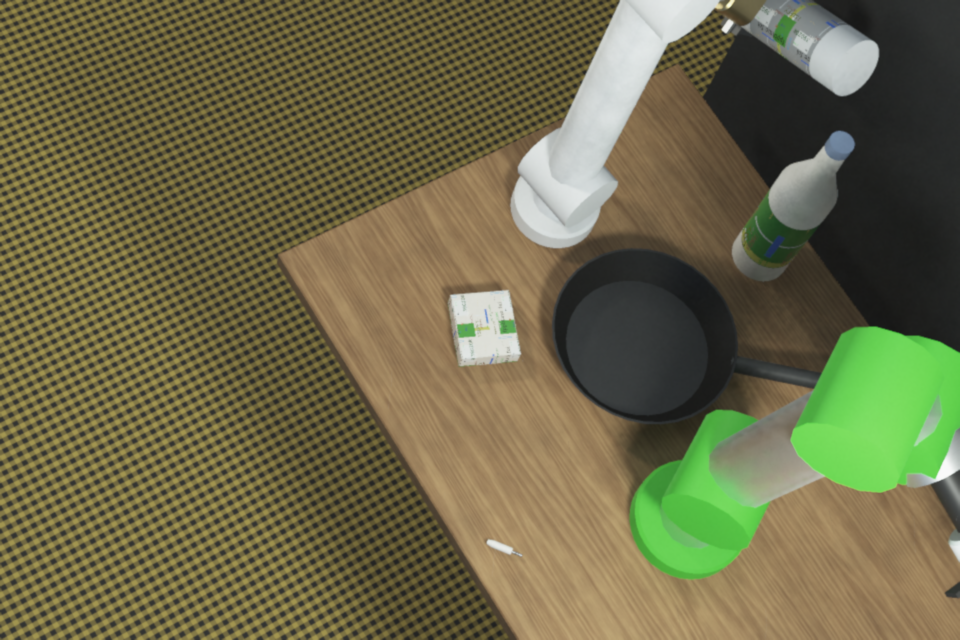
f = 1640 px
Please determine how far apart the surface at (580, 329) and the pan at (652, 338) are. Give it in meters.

0.09 meters

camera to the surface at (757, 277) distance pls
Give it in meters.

2.16 meters

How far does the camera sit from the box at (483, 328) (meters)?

2.04 meters

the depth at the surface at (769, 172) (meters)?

2.44 meters

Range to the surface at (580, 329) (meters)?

2.09 meters

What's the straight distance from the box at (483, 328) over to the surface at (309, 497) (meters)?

0.89 meters

